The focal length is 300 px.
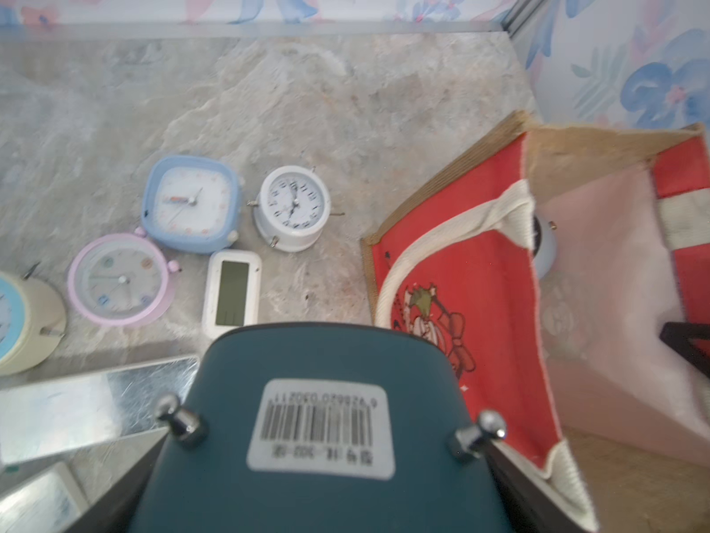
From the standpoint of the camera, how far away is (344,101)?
43.8 centimetres

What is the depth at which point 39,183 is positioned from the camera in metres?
0.284

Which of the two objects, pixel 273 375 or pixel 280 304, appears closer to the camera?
pixel 273 375

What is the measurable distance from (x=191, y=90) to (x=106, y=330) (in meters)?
0.282

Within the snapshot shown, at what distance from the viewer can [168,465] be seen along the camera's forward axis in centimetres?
6.2

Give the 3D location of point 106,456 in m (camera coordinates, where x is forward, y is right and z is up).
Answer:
(0.260, -0.234, -0.168)

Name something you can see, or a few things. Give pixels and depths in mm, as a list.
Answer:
- blue square clock (191, 203): 300 mm
- canvas bag (464, 285): 233 mm
- dark teal alarm clock (317, 363): 73 mm

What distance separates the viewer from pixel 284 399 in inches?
2.61

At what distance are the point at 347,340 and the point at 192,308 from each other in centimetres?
29.3

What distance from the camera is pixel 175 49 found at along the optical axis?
1.194ft

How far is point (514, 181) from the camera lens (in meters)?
0.182

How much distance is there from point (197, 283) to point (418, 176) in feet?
1.097

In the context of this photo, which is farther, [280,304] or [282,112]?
[282,112]

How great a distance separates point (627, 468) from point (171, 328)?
434mm

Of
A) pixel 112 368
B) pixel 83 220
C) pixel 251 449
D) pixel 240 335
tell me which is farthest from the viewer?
pixel 83 220

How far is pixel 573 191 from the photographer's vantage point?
1.056 ft

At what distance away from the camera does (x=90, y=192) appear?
0.980 ft

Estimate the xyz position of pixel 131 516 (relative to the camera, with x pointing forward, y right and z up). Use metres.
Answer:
(0.059, -0.048, -0.050)
